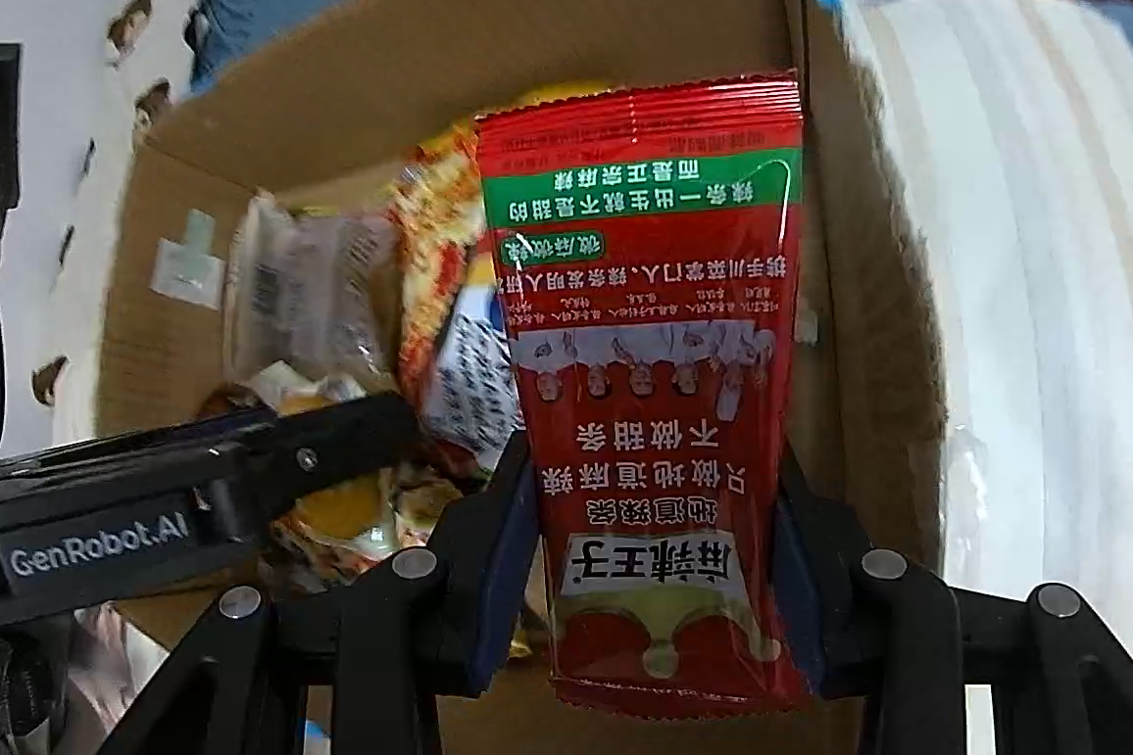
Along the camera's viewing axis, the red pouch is 8.9 centimetres out.
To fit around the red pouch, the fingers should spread 4.4 centimetres.
